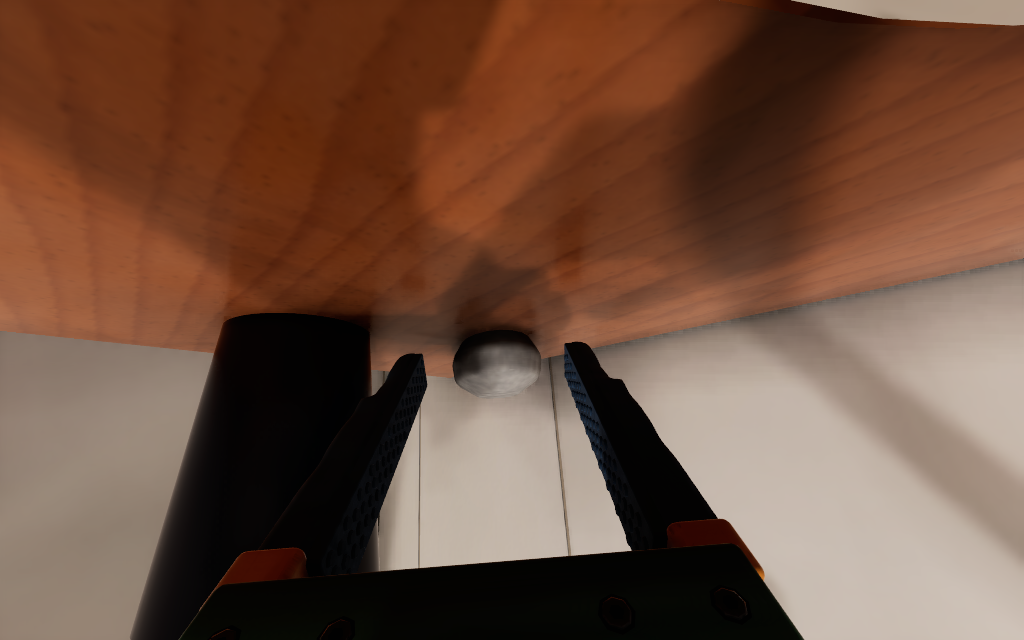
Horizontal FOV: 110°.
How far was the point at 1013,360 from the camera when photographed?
14.3 centimetres

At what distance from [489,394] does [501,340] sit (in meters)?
0.043

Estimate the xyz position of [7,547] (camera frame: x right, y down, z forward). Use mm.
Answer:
(-268, 121, 191)

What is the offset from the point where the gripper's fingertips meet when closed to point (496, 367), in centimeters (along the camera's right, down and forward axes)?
(0.0, 0.3, 1.1)

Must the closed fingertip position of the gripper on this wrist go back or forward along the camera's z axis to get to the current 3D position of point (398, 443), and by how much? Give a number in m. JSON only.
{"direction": "back", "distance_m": 0.049}

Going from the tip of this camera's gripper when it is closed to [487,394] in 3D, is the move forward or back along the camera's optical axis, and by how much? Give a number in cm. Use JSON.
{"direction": "forward", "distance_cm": 4.0}

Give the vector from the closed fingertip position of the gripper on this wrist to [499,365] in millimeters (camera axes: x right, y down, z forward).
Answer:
(2, 2, 11)

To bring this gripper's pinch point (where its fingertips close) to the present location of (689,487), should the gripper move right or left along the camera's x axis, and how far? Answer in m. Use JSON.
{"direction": "right", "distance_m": 0.047}

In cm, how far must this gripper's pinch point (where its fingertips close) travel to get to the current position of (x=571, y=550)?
15.2

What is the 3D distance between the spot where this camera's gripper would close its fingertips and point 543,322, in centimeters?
3.4

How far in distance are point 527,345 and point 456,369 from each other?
43 mm

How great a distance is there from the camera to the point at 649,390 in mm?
225

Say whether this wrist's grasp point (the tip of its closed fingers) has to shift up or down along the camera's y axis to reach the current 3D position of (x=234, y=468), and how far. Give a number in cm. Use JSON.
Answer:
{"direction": "down", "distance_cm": 3.0}

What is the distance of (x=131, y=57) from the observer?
0.049 m

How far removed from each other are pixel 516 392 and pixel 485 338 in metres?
0.042

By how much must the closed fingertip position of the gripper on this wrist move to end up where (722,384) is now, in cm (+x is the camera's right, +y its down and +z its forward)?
(12.5, 1.6, 3.5)

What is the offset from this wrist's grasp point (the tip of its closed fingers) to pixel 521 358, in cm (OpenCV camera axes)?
(1.3, -0.1, 1.5)

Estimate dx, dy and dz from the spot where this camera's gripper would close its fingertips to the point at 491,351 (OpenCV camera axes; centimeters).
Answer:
(-0.2, -0.5, 1.2)

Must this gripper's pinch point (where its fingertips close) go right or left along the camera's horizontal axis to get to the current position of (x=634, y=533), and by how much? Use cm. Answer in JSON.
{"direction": "right", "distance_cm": 3.5}

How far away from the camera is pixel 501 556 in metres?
0.264
